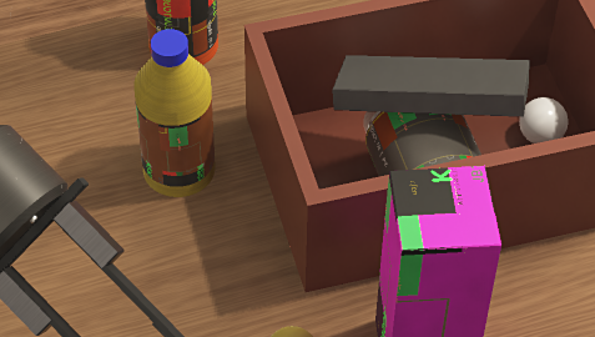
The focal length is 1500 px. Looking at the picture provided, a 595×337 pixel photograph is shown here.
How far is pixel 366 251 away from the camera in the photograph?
1.231 m

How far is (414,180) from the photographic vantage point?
107.8 cm

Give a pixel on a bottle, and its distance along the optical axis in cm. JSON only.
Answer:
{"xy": [175, 117], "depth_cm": 123.1}

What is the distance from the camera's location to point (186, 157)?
4.180ft

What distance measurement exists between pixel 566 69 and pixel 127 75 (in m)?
0.405

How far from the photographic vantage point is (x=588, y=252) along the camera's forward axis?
4.209 feet

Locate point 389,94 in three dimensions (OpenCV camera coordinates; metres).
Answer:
(0.076, -0.061, 1.230)

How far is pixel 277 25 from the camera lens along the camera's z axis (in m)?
1.279

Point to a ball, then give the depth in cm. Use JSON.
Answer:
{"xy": [544, 120], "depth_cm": 132.0}

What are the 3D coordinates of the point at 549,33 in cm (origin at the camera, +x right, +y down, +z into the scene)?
(23.1, -12.4, 138.0)

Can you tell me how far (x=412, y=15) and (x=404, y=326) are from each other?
0.317 metres

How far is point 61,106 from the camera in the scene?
1.378m

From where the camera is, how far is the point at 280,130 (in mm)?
1212

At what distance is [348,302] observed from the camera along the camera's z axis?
4.096 feet

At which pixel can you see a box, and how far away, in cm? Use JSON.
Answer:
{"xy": [435, 278], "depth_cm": 107.0}
